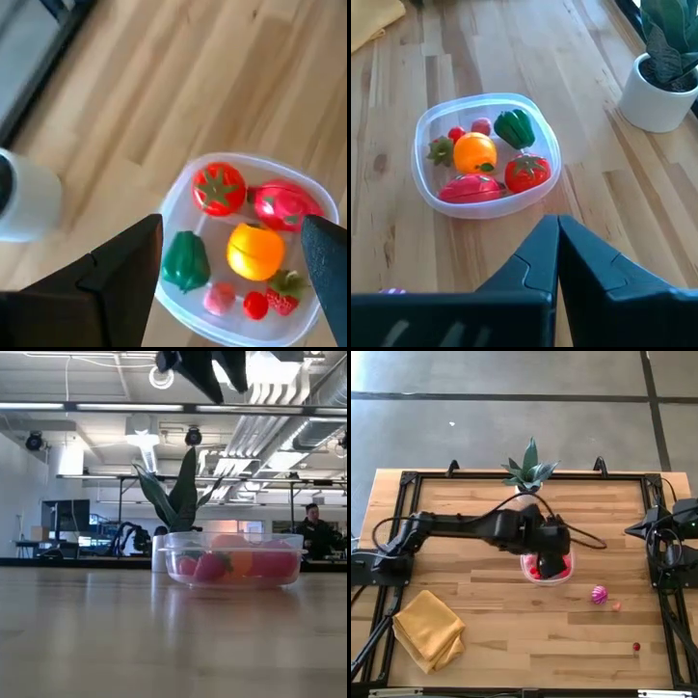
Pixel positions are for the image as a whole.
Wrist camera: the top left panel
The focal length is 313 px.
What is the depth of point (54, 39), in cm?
41.1
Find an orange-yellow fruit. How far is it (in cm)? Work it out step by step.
Location: (255, 247)
Edges: (227, 244), (282, 262)
Apparent span = √((282 - 227)² + (262 - 244)²) = 58 px
Physical span ≈ 5.1 cm
Distance from the camera = focal length × physical span / apparent span = 313 × 5.1 / 58 = 27.5 cm
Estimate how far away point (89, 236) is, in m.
0.351
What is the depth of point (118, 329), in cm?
6.7
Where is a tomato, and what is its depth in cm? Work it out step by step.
Location: (218, 186)
Edges: (193, 187), (246, 191)
Apparent span = √((246 - 193)² + (191 - 187)²) = 53 px
Physical span ≈ 5.0 cm
Distance from the camera = focal length × physical span / apparent span = 313 × 5.0 / 53 = 29.5 cm
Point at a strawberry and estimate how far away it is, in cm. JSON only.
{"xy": [285, 293], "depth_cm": 27.7}
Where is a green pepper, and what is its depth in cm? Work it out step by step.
Location: (186, 260)
Edges: (174, 284), (201, 241)
Apparent span = √((201 - 174)² + (284 - 241)²) = 51 px
Physical span ≈ 4.7 cm
Distance from the camera = focal length × physical span / apparent span = 313 × 4.7 / 51 = 28.8 cm
